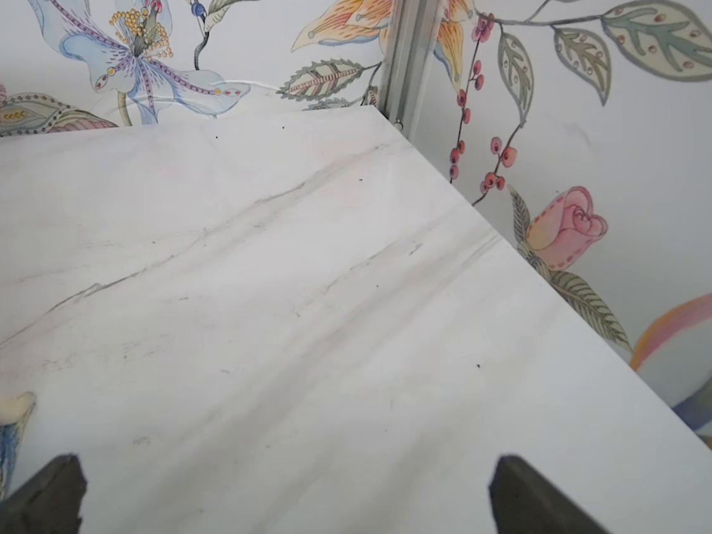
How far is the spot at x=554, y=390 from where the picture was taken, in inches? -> 9.9 inches, roughly.
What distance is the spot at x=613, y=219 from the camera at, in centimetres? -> The camera is 32.7 centimetres from the spot at x=613, y=219.
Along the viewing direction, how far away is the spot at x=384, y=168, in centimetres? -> Depth: 39.3 centimetres.
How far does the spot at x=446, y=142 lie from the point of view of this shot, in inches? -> Around 18.9 inches.
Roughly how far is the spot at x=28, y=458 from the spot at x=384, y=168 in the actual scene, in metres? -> Straight line: 0.325 metres.
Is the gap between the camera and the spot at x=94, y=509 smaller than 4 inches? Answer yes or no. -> No.
